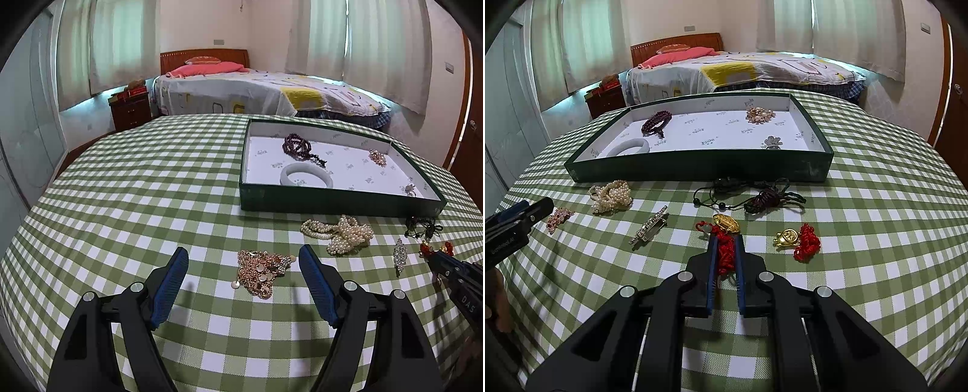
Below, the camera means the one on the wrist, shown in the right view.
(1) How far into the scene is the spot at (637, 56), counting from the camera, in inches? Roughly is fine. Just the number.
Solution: 68
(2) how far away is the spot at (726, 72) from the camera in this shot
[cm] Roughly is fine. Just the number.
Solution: 56
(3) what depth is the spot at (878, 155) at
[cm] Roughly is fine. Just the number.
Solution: 21
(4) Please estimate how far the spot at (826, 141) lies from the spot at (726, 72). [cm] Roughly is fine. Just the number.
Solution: 56
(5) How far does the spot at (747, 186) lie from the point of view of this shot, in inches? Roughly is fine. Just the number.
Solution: 7
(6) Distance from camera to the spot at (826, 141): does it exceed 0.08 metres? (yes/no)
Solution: Yes.
